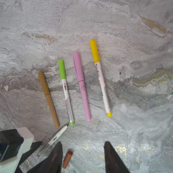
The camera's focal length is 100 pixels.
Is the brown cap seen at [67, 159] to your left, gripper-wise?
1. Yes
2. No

1.

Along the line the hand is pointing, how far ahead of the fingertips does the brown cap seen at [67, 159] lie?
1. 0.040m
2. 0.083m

2.

